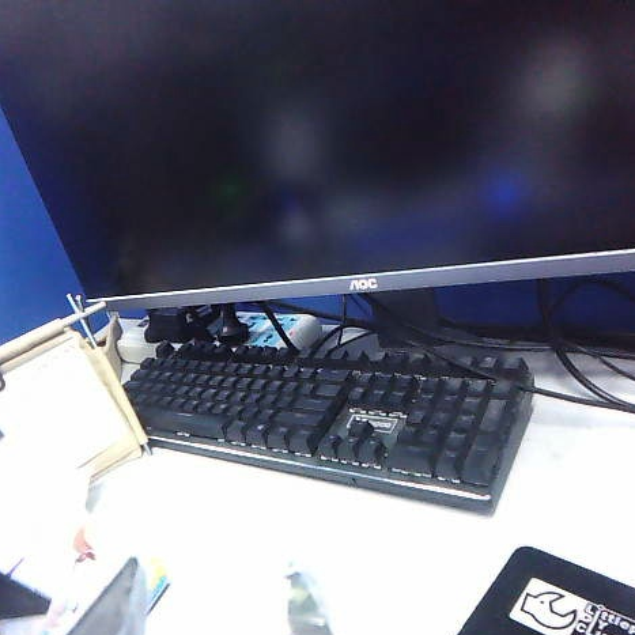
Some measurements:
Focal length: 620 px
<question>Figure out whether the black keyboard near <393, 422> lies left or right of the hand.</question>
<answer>The black keyboard near <393, 422>? right.</answer>
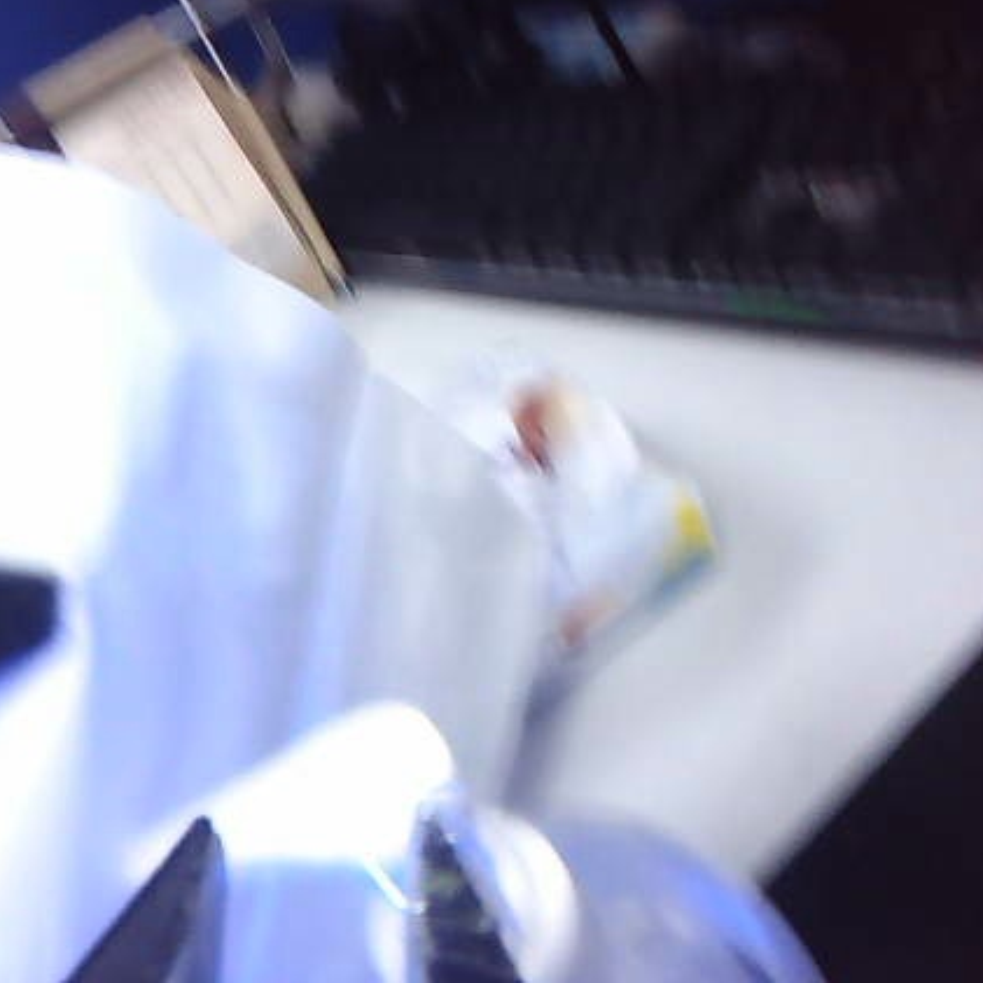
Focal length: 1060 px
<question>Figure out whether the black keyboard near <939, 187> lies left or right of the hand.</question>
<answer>The black keyboard near <939, 187>? right.</answer>
